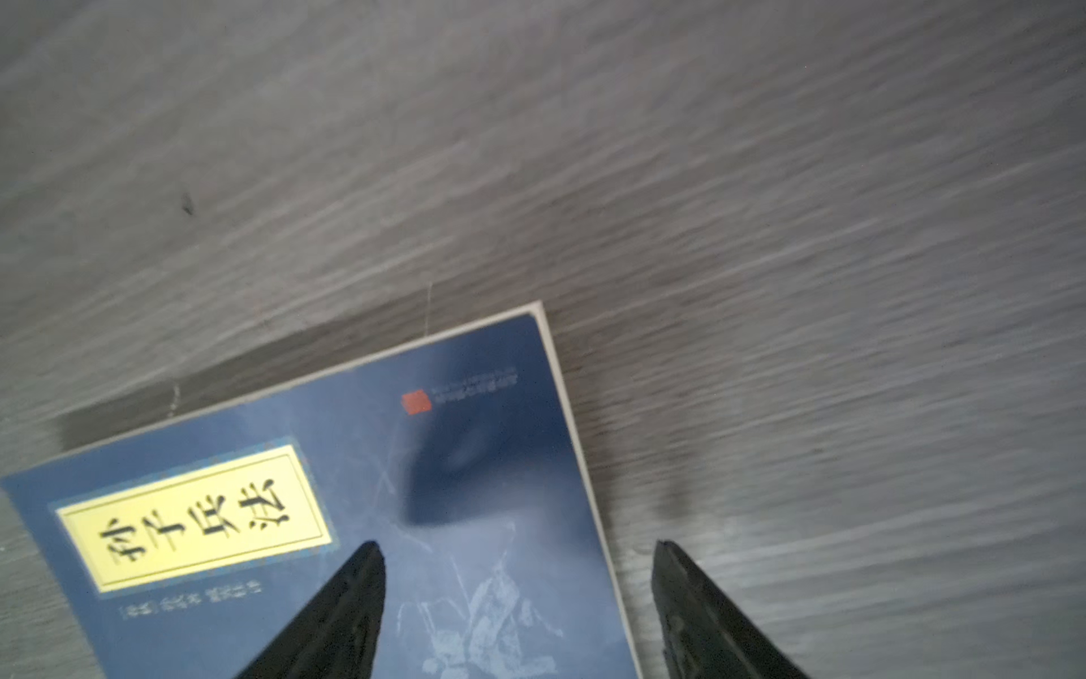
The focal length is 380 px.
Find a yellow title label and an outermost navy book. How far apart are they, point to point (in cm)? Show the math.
Yellow title label: at (232, 512), depth ≈ 11.6 cm
Outermost navy book: at (194, 524), depth ≈ 11.9 cm
Gap across the image ≈ 1.5 cm
Depth gap = 11.9 - 11.6 = 0.3 cm
Total distance = sqrt(gap across the image^2 + depth gap^2) = sqrt(1.5^2 + 0.3^2) = 1.5 cm
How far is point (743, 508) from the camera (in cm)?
10.4
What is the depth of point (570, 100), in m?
0.096
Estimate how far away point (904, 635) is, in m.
0.102
